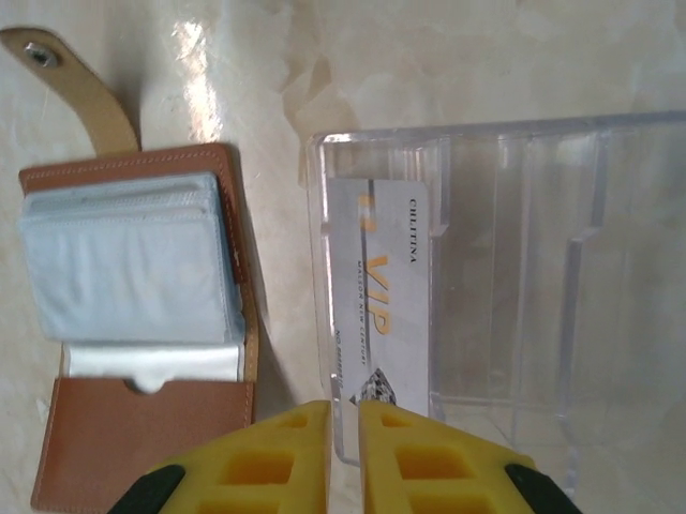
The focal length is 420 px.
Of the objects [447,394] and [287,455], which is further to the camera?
[447,394]

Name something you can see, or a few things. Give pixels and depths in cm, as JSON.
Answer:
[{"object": "VIP card", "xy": [391, 300], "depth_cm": 13.0}]

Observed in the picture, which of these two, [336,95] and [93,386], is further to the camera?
[93,386]

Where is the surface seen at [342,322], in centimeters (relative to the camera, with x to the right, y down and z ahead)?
(0.0, 2.3, 15.9)

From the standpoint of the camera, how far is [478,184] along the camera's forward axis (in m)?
0.15

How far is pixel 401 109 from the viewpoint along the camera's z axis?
0.15 m

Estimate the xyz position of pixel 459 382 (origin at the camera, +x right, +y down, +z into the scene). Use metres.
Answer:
(0.047, 0.049, 0.170)

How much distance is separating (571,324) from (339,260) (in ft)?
0.29

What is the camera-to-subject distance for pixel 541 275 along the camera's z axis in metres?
0.15

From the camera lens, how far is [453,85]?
0.469ft

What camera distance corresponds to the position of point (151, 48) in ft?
0.54

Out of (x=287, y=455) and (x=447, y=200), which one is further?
(x=447, y=200)

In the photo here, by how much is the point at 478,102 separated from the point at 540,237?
0.05m

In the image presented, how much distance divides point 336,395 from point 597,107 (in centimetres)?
14.3

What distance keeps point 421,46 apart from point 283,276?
10.0 centimetres

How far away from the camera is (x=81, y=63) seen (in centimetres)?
14.8

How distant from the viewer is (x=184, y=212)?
165 mm

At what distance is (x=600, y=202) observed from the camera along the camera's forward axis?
0.14 m
